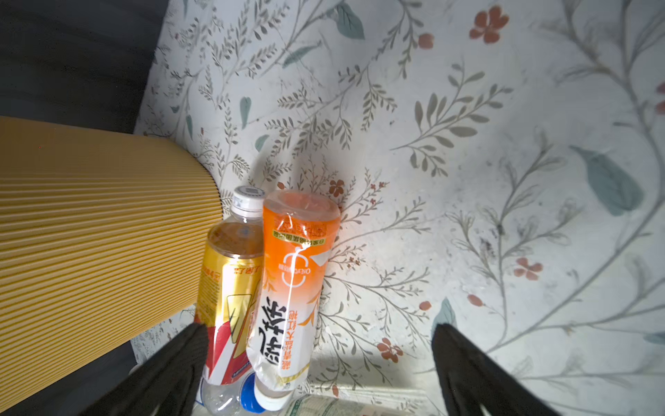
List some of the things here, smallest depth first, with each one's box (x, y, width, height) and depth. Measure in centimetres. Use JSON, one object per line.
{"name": "orange and white bottle", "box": [247, 190, 93, 220], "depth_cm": 15.4}
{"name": "yellow ridged box", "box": [0, 117, 222, 294], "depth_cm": 19.5}
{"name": "yellow and red bottle", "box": [195, 186, 70, 229], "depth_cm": 19.6}

